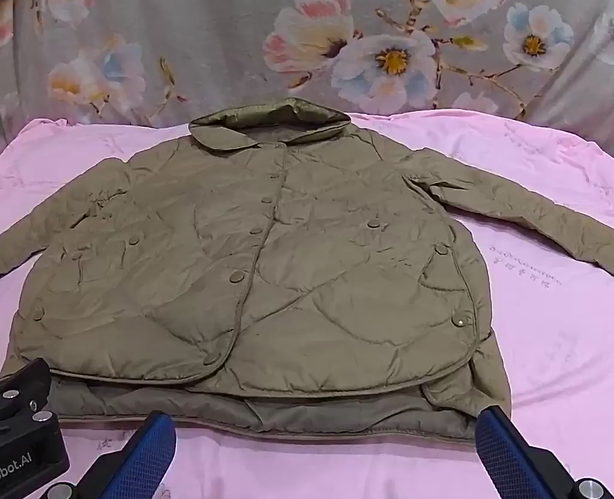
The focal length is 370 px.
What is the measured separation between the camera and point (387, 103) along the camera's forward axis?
0.751 metres

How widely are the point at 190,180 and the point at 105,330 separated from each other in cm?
30.0

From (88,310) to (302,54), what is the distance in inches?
24.18

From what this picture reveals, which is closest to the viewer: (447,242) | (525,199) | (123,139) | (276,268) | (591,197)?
(276,268)

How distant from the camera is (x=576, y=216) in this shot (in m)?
0.458

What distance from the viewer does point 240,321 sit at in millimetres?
267

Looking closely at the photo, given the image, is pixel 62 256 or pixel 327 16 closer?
pixel 62 256

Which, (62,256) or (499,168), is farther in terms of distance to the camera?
(499,168)

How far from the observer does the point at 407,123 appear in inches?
28.74

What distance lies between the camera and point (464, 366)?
9.68 inches

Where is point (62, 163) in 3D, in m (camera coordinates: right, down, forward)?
(-0.474, -0.188, 0.597)

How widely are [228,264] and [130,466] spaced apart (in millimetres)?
258

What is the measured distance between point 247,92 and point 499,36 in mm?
536

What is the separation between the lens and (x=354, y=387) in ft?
0.736

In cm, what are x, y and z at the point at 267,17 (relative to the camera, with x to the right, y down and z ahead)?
(-8.1, -45.5, 61.5)

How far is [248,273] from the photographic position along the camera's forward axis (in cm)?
31.2

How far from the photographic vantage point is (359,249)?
339 millimetres

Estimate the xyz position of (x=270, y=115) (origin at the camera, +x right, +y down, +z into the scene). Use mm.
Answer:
(-65, -235, 615)

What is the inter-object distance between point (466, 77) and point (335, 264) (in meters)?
0.611

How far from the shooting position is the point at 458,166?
53.6 cm

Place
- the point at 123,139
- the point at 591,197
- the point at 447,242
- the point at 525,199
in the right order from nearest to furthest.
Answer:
the point at 447,242 → the point at 525,199 → the point at 591,197 → the point at 123,139

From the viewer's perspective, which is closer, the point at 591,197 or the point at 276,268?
the point at 276,268

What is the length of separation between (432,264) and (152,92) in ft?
2.324
